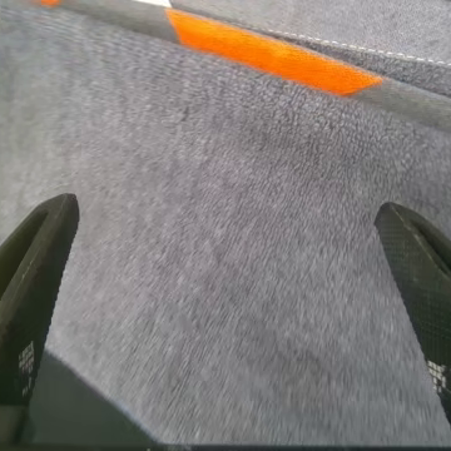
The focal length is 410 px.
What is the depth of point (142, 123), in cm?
18.8
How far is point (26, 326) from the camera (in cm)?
9.0
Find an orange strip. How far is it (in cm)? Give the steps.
Pixel: (274, 57)
Opposite edges: (265, 70), (275, 40)
Size in pixels = √((275 - 265)² + (70 - 40)²) = 32 px
True size ≈ 1.2 cm
Depth = focal length × true size / size in pixels = 410 × 1.2 / 32 = 15.4 cm
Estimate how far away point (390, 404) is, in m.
0.15
